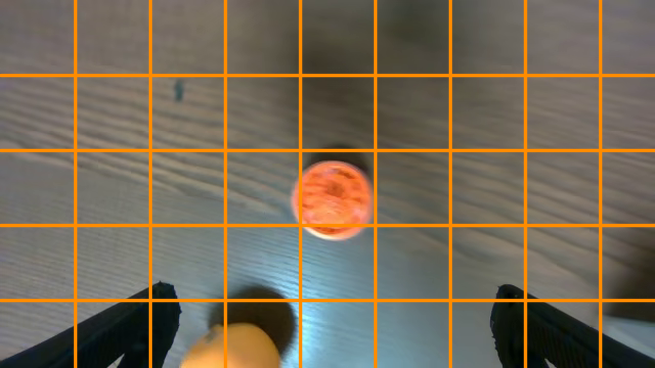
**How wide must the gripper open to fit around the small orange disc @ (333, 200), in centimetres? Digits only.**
5.5

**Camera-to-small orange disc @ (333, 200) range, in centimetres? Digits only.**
21.8

